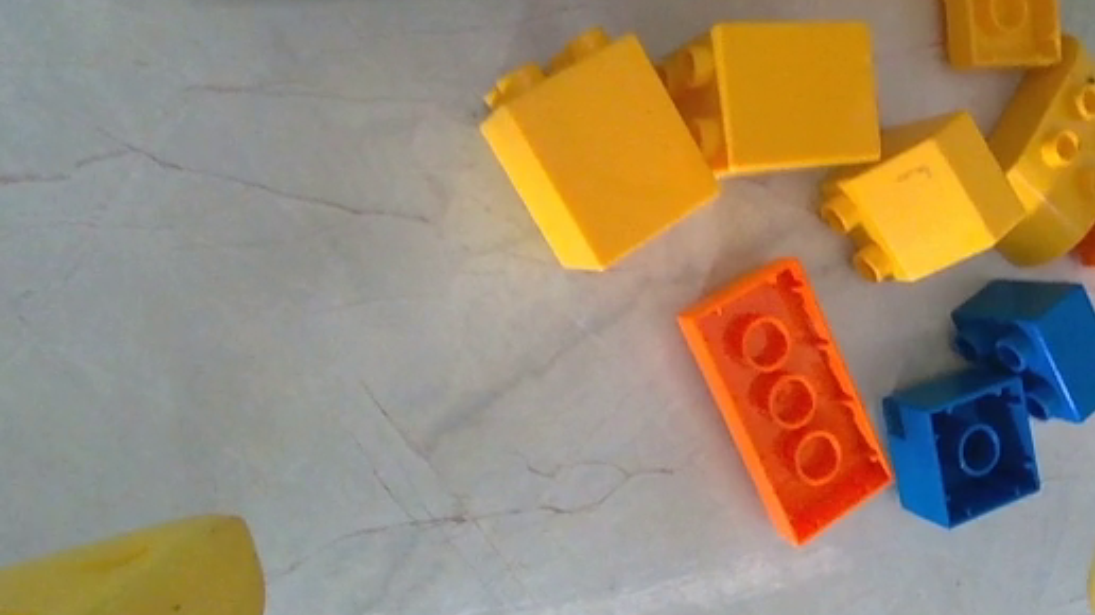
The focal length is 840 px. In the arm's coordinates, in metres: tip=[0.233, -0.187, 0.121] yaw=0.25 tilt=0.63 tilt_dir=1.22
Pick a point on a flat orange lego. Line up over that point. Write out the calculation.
Flat orange lego: at (784, 401)
Where the gripper would land: (493, 420)
Gap right in the picture ≈ 0.070 m
Gap up in the picture ≈ 0.002 m
Picture right, in the arm's axes = (cos(yaw), sin(yaw)) = (cos(0.25), sin(0.25)) = (0.969, 0.247)
Picture up, in the arm's axes = (-sin(yaw), cos(yaw)) = (-0.247, 0.969)
Move = gap right × picture right + gap up × picture up = 0.070 × (0.969, 0.247) + 0.002 × (-0.247, 0.969) = (0.067, 0.019) m
Goal = tip + move = (0.233, -0.187) + (0.067, 0.019) = (0.300, -0.168) m
Length of the move = √(0.067² + 0.019²) = 0.070 m
Lined up before moving (within 0.02 m)? 0.070 ≥ 0.02, so no
